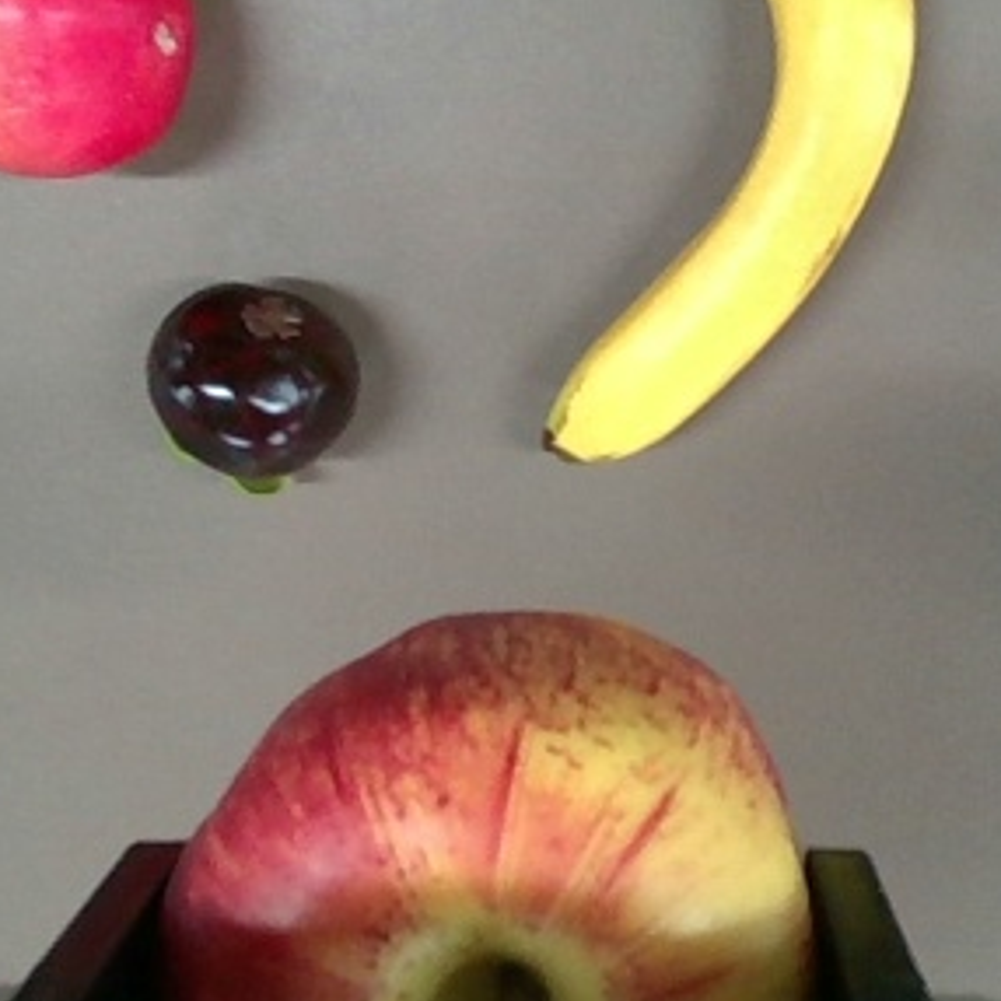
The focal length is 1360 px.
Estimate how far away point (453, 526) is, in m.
0.45
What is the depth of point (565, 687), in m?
0.14
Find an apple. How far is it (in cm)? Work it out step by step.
Pixel: (495, 946)
Endpoints: (166, 934), (810, 934)
Apparent size = 810 - 166 = 644 px
Physical size ≈ 6.4 cm
Distance from the camera = focal length · physical size / apparent size = 1360 · 6.4 / 644 = 13.5 cm
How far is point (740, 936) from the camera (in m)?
0.13
